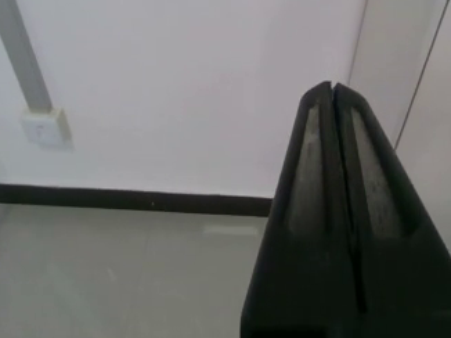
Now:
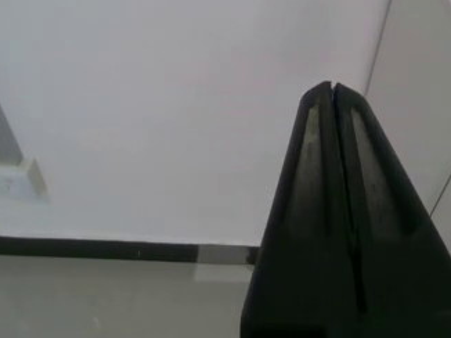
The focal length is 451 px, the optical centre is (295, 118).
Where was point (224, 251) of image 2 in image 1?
[232, 202]
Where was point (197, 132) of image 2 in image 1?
[208, 82]
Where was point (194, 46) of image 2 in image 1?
[207, 1]
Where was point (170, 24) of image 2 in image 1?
out of view
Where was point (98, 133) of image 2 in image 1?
[121, 84]
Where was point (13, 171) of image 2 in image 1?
[44, 118]
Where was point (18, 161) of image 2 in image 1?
[49, 109]
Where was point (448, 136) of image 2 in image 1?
[416, 49]
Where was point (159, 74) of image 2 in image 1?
[176, 27]
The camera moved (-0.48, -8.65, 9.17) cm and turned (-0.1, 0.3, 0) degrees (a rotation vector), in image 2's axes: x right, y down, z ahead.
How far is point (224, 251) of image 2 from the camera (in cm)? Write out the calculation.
In image 1: (232, 202)
Lens distortion: small
Without the rotation = (232, 202) rotated by (0.1, -0.3, 0) degrees = (230, 201)
Parallax in y = 201 - 251 = -50 px
Pixels from centre = 201 - 118 = 83 px
Depth = (focal length * move down - pixels from centre * move ahead) / parallax = (451 * (-8.65) - 83 * 9.17) / (-50) = (-3901.15 - 761.11) / (-50) = -4662.26 / (-50) = 93.2 cm
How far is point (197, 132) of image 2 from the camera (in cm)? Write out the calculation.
In image 1: (208, 82)
Lens distortion: small
Without the rotation = (208, 82) rotated by (0.1, -0.3, 0) degrees = (206, 81)
Parallax in y = 81 - 132 = -51 px
Pixels from centre = 81 - 118 = -37 px
Depth = (focal length * move down - pixels from centre * move ahead) / parallax = (451 * (-8.65) - (-37) * 9.17) / (-51) = (-3901.15 - (-339.29)) / (-51) = -3561.86 / (-51) = 69.8 cm
